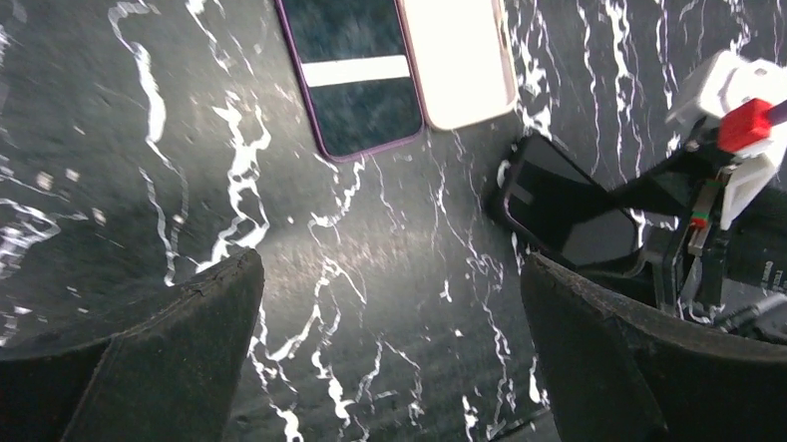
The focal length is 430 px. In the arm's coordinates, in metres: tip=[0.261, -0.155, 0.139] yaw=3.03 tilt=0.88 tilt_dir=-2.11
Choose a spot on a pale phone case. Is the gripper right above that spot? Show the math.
Pale phone case: at (451, 43)
Spot straight below the gripper: (300, 216)
Gap right in the image ≈ 0.103 m
Gap up in the image ≈ 0.113 m
Image right, in the arm's axes = (cos(yaw), sin(yaw)) = (cos(3.03), sin(3.03)) = (-0.994, 0.111)
Image up, in the arm's axes = (-sin(yaw), cos(yaw)) = (-0.111, -0.994)
Move = gap right × image right + gap up × image up = 0.103 × (-0.994, 0.111) + 0.113 × (-0.111, -0.994) = (-0.115, -0.101) m
Target = tip + move = (0.261, -0.155) + (-0.115, -0.101) = (0.146, -0.256) m
Distance to move = √((-0.115)² + (-0.101)²) = 0.153 m
Lined up (within 0.02 m)? 0.153 ≥ 0.02, so no
